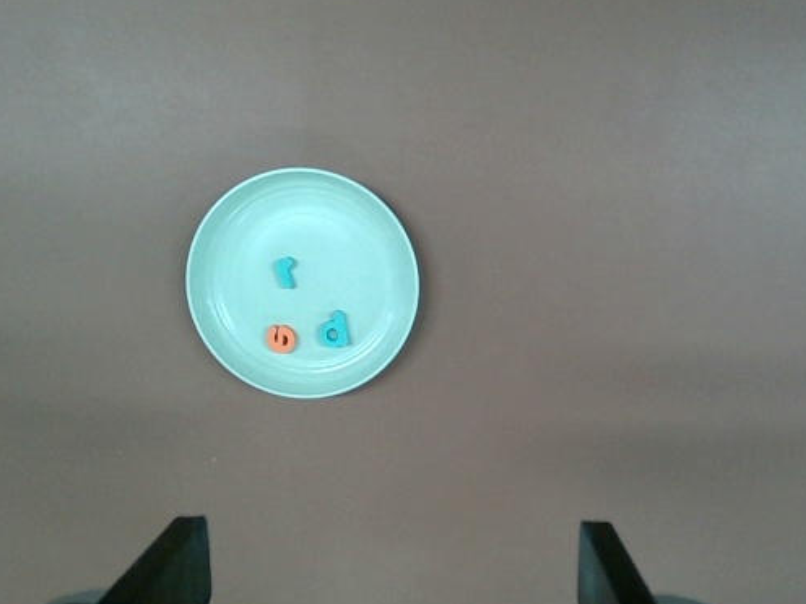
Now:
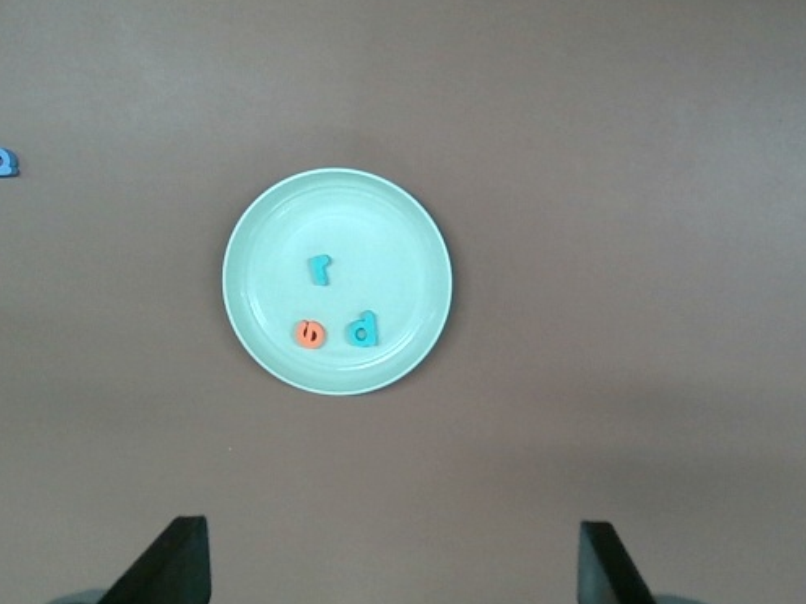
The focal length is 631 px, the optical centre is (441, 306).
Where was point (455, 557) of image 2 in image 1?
[449, 554]
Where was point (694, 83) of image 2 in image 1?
[654, 48]
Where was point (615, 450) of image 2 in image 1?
[603, 434]
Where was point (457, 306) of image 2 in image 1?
[428, 298]
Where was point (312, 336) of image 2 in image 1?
[284, 341]
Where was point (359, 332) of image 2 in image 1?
[331, 332]
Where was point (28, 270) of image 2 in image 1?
out of view
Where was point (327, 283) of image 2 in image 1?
[294, 285]
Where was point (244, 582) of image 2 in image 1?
[239, 591]
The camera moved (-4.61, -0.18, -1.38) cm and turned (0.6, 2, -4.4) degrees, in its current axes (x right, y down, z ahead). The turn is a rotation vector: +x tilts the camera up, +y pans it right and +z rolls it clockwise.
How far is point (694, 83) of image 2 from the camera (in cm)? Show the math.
In image 1: (654, 48)
Lens distortion: small
With the camera's turn undone = (654, 48) rotated by (-0.6, -2, 4.4) degrees = (647, 75)
Disparity in x = 647 - 694 = -47 px
Pixels from centre = 647 - 441 = 206 px
Depth = (focal length * move right - pixels from centre * move ahead) / disparity = (631 * (-4.61) - 206 * (-1.38)) / (-47) = (-2908.91 - (-284.28)) / (-47) = -2624.63 / (-47) = 55.8 cm
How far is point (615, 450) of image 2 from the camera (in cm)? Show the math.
In image 1: (603, 434)
Lens distortion: small
With the camera's turn undone = (603, 434) rotated by (-0.6, -2, 4.4) degrees = (570, 451)
Disparity in x = 570 - 615 = -45 px
Pixels from centre = 570 - 441 = 129 px
Depth = (focal length * move right - pixels from centre * move ahead) / disparity = (631 * (-4.61) - 129 * (-1.38)) / (-45) = (-2908.91 - (-178.02)) / (-45) = -2730.89 / (-45) = 60.7 cm
